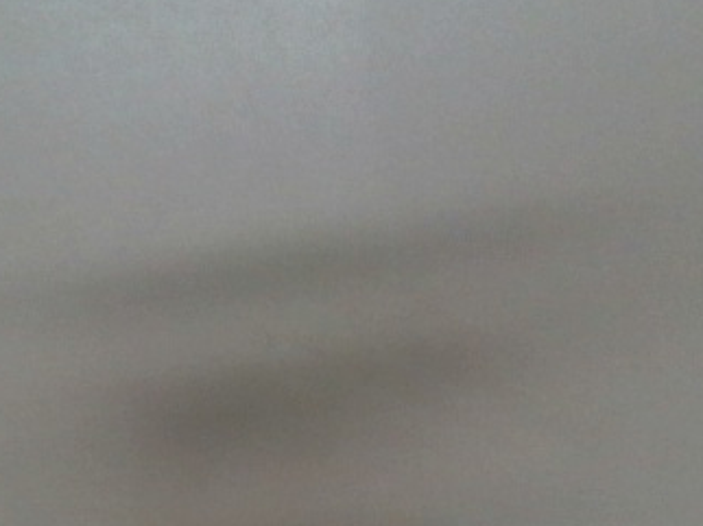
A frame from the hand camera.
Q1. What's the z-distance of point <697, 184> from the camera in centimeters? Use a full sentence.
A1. Relative to the camera, point <697, 184> sits at a depth of 55.2 cm.

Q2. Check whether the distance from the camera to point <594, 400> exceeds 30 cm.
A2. Yes.

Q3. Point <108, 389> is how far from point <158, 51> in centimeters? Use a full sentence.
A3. The distance separating point <158, 51> and point <108, 389> is roughly 21.9 cm.

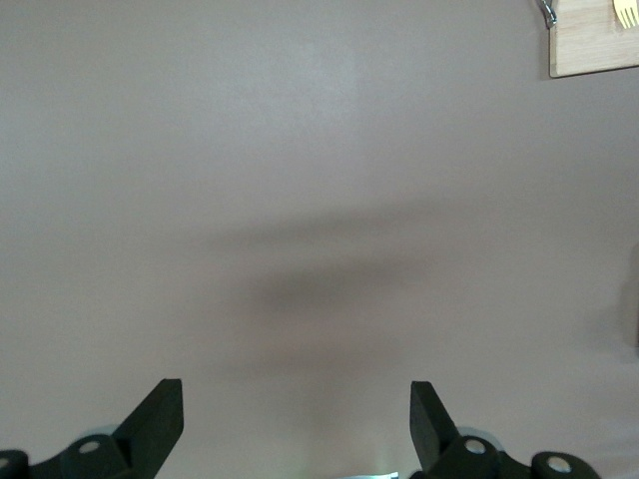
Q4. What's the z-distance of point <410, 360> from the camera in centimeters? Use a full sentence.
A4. Relative to the camera, point <410, 360> sits at a depth of 60.5 cm.

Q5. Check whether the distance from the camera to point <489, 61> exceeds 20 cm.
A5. Yes.

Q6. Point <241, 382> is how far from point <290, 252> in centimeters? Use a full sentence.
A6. The distance separating point <290, 252> and point <241, 382> is roughly 22.9 cm.

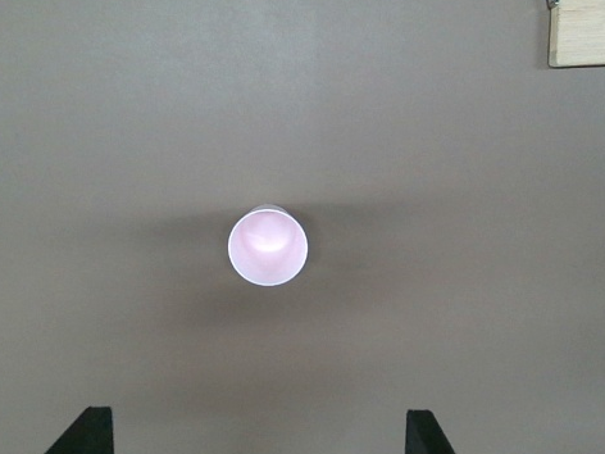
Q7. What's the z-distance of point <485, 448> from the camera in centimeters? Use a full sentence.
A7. Relative to the camera, point <485, 448> sits at a depth of 64.9 cm.

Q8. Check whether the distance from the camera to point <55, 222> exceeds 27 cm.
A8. Yes.

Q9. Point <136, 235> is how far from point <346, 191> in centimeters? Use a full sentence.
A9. The distance separating point <346, 191> and point <136, 235> is roughly 23.8 cm.

